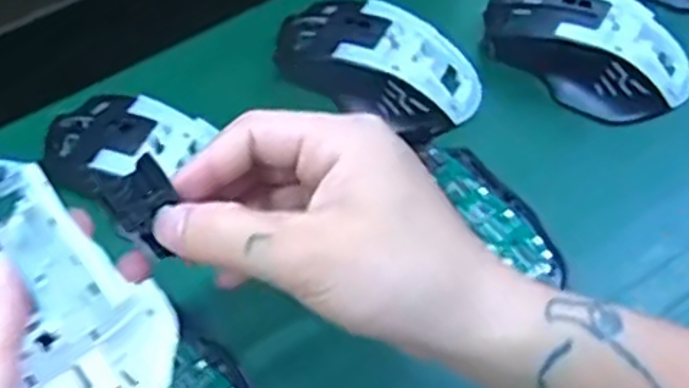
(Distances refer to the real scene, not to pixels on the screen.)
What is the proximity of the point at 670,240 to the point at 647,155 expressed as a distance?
5.0 cm

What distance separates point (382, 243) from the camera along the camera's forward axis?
0.271m

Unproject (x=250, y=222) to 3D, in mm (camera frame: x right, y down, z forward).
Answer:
(-32, 10, 271)

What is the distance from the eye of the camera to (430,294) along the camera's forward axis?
0.270 meters

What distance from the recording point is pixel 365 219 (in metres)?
0.273

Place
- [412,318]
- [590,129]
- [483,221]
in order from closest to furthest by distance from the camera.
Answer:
[412,318], [483,221], [590,129]

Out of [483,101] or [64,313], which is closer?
[64,313]

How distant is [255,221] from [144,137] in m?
0.152

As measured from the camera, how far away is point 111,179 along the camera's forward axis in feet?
1.281

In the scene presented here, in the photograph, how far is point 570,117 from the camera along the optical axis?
1.536 feet

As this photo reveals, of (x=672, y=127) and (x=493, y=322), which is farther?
(x=672, y=127)

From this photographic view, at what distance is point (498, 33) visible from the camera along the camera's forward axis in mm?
477

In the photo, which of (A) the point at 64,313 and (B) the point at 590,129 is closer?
(A) the point at 64,313

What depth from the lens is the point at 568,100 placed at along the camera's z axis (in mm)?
473

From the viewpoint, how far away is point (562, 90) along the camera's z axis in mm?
474

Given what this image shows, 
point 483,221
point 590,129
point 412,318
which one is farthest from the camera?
point 590,129

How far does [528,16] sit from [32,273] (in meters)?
0.314

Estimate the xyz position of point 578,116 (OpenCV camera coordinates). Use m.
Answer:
(0.126, -0.042, 0.468)

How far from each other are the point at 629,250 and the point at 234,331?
0.661ft

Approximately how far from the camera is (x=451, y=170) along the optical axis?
434mm

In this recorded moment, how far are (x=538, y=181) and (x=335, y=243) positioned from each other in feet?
0.645

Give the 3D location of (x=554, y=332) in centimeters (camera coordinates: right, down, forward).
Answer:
(6.8, 4.6, 27.8)

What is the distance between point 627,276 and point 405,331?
0.188m
